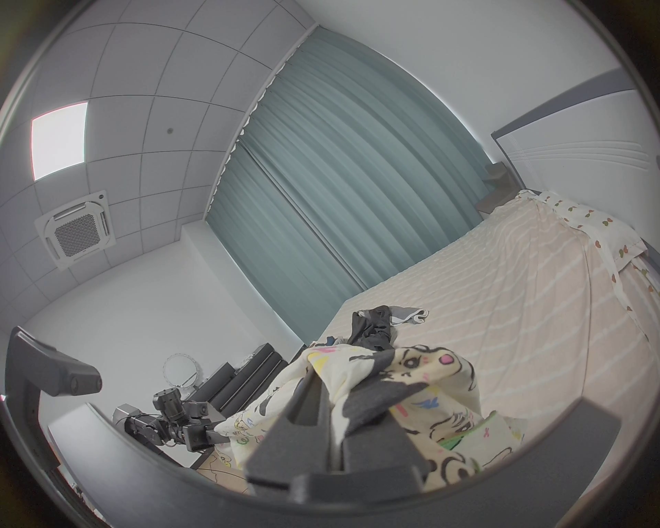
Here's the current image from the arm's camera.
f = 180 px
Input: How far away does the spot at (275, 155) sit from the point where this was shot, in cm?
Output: 180.3 cm.
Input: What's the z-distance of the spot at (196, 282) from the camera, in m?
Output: 2.500 m.
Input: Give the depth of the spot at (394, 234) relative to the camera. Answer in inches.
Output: 64.3 in.
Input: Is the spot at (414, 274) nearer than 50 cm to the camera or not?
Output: No.
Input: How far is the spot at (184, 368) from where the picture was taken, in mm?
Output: 1752 mm.
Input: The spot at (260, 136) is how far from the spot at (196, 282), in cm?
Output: 239.3 cm.
